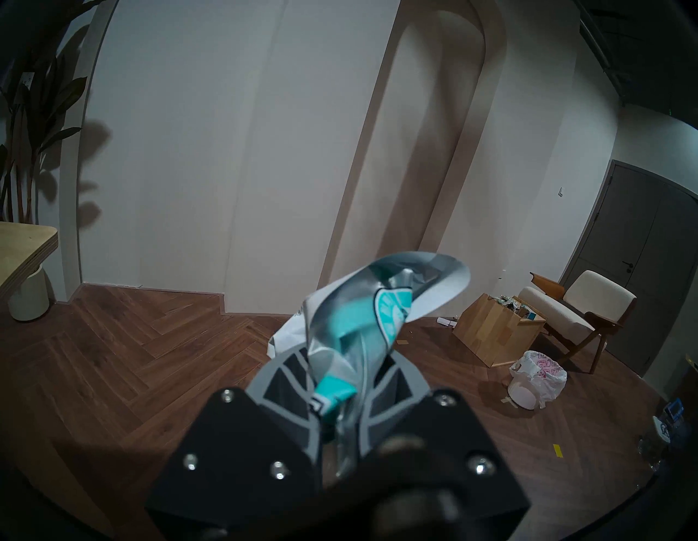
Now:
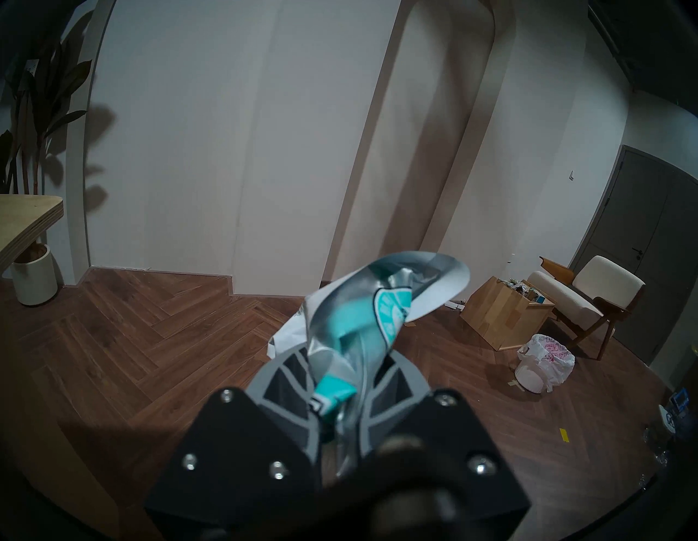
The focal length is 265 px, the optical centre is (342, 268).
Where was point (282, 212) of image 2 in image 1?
[275, 231]
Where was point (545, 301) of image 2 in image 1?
[537, 317]
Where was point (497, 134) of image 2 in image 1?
[486, 154]
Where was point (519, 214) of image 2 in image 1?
[509, 231]
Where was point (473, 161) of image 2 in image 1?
[463, 181]
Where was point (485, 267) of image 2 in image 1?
[477, 283]
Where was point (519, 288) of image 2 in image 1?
[510, 305]
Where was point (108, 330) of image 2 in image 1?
[98, 348]
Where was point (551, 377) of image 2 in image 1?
[543, 394]
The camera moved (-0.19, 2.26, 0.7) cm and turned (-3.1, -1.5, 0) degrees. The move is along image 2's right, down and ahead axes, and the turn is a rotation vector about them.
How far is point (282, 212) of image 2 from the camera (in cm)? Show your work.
In image 1: (275, 231)
Lens distortion: small
Without the rotation = (275, 231) rotated by (3.1, 1.5, 0) degrees = (282, 217)
Shift in y = 217 − 212 = 5 px, too small to triangulate
Estimated depth ≈ 130.4 cm
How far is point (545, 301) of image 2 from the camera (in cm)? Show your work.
In image 1: (537, 317)
Lens distortion: too large to triangulate
Estimated depth ≈ 158.6 cm
